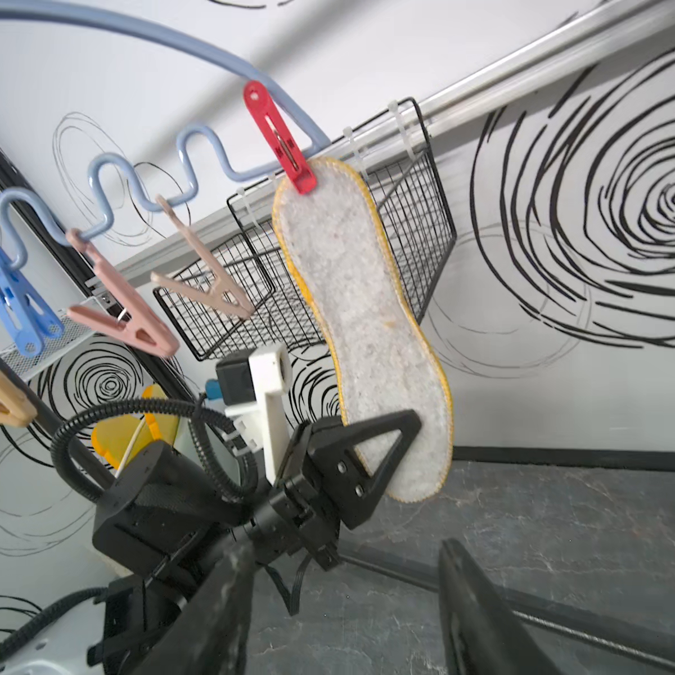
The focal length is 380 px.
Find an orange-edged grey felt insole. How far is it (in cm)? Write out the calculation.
Pixel: (329, 230)
Endpoints: (310, 192), (433, 494)
Apparent size = sqrt((433 - 310)**2 + (494 - 192)**2) = 326 px
Real size ~ 21.0 cm
Distance = focal length * real size / apparent size = 380 * 21.0 / 326 = 24.5 cm
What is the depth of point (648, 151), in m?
0.31
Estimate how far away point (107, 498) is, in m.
0.27
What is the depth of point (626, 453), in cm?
43.9
